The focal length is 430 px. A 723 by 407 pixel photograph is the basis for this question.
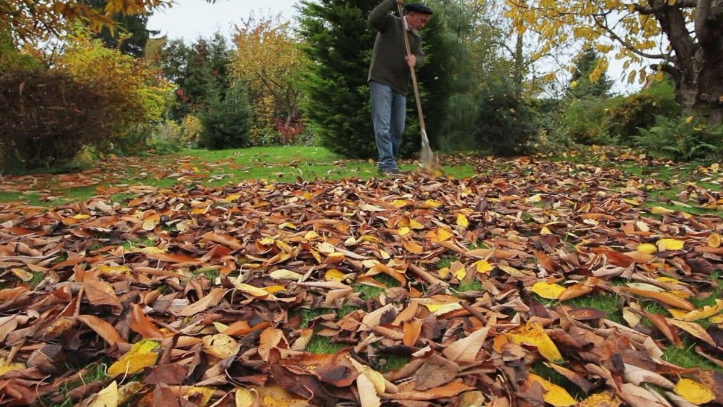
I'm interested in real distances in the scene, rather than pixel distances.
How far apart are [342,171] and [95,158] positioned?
4.72 m

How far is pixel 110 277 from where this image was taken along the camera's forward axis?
1.70 meters

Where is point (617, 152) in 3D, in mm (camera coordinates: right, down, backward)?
(4338, -856, -7332)

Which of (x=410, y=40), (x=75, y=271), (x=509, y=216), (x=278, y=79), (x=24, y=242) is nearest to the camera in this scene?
(x=75, y=271)

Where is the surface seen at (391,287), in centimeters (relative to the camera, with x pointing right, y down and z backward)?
(12, 33, -169)

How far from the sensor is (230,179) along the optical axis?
486 centimetres

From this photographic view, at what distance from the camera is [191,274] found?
1803 millimetres

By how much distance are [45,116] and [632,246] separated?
20.1 ft

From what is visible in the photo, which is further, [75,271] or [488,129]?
[488,129]

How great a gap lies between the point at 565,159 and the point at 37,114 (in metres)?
7.31

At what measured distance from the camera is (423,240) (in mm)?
2264

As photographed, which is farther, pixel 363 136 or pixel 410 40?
pixel 363 136

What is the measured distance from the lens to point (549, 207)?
3035mm

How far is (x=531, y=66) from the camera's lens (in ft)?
41.0

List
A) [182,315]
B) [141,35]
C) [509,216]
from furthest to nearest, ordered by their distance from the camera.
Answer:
[141,35] → [509,216] → [182,315]

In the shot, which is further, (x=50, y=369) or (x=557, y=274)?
(x=557, y=274)

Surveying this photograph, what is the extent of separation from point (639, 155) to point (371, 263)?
637cm

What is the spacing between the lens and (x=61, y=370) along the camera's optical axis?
1173 millimetres

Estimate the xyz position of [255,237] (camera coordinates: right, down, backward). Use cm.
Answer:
(-55, 17, -222)

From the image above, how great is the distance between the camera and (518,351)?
1187mm

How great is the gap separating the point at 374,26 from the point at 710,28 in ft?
15.2

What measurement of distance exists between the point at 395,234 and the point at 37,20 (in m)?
4.84

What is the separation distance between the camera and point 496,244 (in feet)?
7.09
